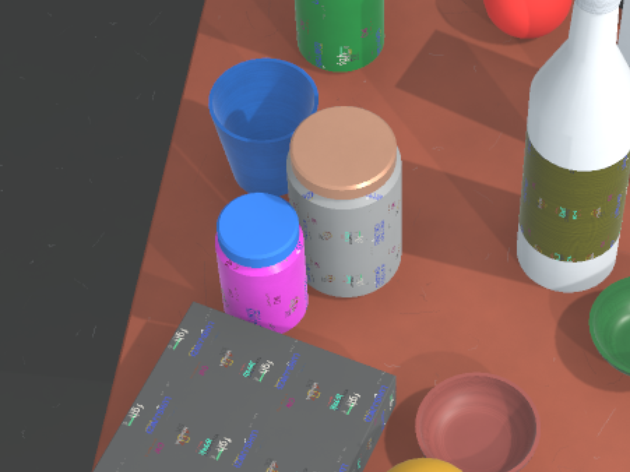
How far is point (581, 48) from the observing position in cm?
122.8

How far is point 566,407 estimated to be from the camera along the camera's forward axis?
53.53 inches

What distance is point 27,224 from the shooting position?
2.276 m

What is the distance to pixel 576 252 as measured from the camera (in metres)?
1.373

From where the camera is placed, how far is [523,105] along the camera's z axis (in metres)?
1.522

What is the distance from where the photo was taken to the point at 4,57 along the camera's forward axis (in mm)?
2429

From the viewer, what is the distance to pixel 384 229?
4.473 feet

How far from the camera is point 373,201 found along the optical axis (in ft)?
4.353

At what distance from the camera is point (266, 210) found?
4.401ft
